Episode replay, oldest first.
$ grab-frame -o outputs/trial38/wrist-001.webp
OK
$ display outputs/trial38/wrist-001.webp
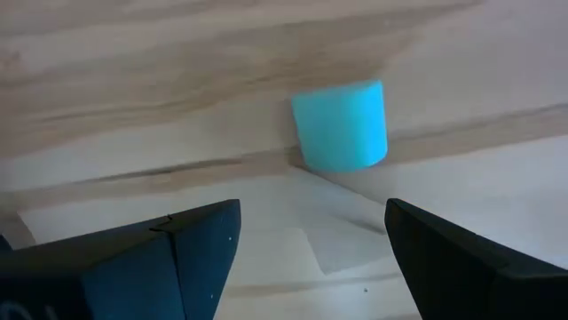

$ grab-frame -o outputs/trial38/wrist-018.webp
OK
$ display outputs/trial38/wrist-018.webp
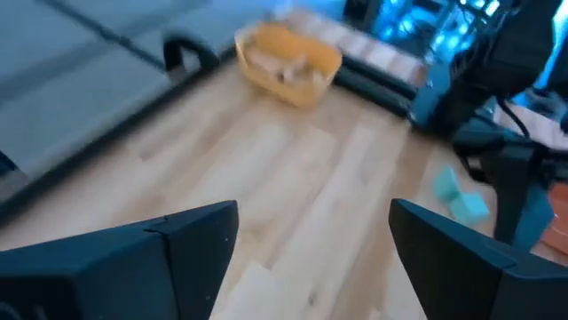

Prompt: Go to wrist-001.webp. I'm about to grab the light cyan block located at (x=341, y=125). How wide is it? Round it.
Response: 4cm

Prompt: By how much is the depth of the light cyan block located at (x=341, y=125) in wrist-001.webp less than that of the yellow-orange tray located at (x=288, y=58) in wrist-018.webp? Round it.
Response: 38cm

